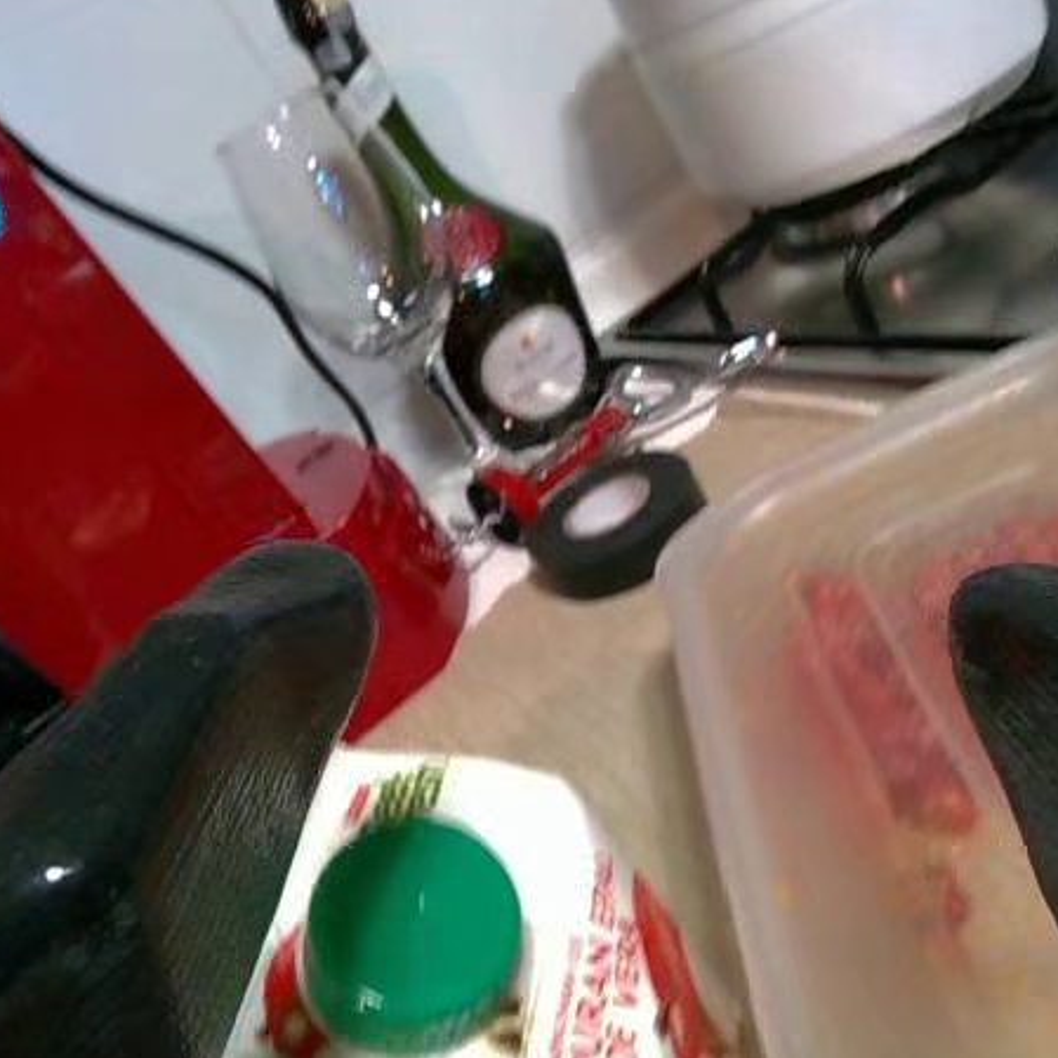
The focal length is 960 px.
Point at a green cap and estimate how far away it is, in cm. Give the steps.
Position in the image: (411, 929)
Edge pixels: (305, 935), (521, 935)
Span in pixels = 521 - 305 = 216 px
Real span ~ 2.8 cm
Distance = focal length * real span / span in pixels = 960 * 2.8 / 216 = 12.4 cm
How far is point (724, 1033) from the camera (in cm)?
18.1
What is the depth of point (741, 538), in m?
0.229
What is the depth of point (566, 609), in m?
0.357
